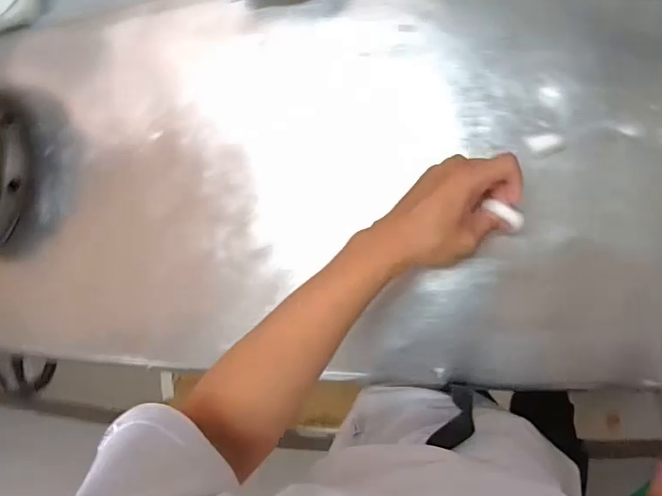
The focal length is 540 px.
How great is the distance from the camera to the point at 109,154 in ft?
2.13

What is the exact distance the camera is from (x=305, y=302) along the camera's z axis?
417 millimetres

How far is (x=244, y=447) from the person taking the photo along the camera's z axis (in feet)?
1.27

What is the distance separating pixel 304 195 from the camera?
0.59 metres

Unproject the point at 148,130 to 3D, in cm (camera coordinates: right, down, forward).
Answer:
(-22.5, -14.7, 62.6)

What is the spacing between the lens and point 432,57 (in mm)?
543

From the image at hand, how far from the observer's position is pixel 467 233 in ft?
1.45

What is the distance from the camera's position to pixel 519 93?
527 millimetres

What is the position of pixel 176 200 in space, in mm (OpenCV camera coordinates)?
(-187, -59, 630)

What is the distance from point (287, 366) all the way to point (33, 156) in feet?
1.75

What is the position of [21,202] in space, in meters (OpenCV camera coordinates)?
(-0.450, -0.075, 0.690)

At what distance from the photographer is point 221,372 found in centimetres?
39.1

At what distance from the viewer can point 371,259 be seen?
432 mm
